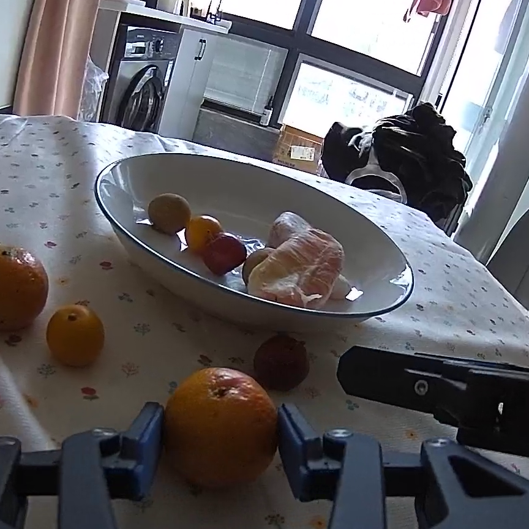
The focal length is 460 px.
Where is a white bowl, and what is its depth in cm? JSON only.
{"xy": [246, 196], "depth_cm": 35.2}
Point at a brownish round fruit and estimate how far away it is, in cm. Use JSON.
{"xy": [5, 285], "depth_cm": 17.7}
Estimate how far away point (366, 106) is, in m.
2.559
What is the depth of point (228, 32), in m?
2.494
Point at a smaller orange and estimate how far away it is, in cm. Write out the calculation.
Location: (76, 334)
Opposite edges: (75, 305), (75, 366)
Size in pixels = 366 - 305 = 61 px
True size: about 2.5 cm
Distance from the camera = focal length * true size / size in pixels = 460 * 2.5 / 61 = 18.9 cm
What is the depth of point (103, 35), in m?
1.346
